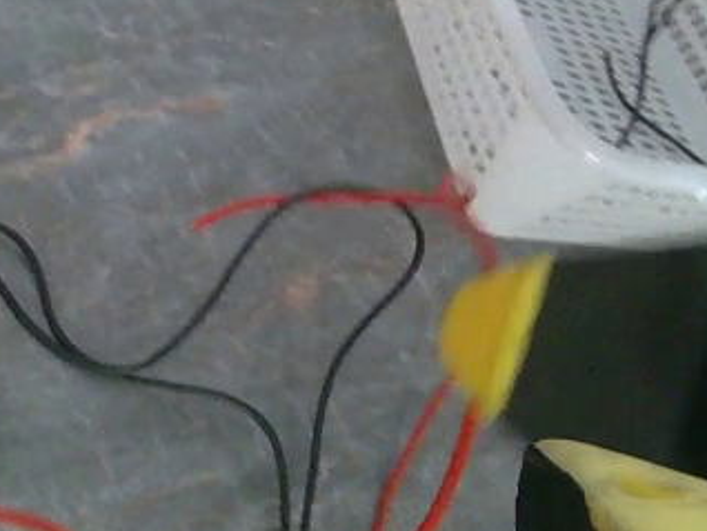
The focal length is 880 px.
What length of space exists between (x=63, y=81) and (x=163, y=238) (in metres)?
0.087

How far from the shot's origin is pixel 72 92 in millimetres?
365

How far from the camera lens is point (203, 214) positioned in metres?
0.365

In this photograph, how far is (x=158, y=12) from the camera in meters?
0.414

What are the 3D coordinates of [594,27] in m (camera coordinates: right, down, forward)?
(0.150, -0.150, 0.564)

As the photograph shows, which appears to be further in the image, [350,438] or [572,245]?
[572,245]

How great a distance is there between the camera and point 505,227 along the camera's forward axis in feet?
1.368

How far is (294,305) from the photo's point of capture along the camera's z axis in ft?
1.193

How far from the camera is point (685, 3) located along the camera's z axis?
1.873 ft

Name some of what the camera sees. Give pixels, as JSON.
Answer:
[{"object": "wires", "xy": [187, 367]}]

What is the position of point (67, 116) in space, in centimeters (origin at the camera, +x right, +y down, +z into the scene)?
(-12.2, -6.3, 35.8)

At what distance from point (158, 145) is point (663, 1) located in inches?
14.59

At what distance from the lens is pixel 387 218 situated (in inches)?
16.20

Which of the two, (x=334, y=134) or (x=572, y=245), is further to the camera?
(x=572, y=245)

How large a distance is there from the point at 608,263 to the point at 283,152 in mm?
245

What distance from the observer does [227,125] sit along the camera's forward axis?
396mm

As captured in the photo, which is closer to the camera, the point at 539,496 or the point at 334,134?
the point at 539,496

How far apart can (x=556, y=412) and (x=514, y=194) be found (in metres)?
0.221
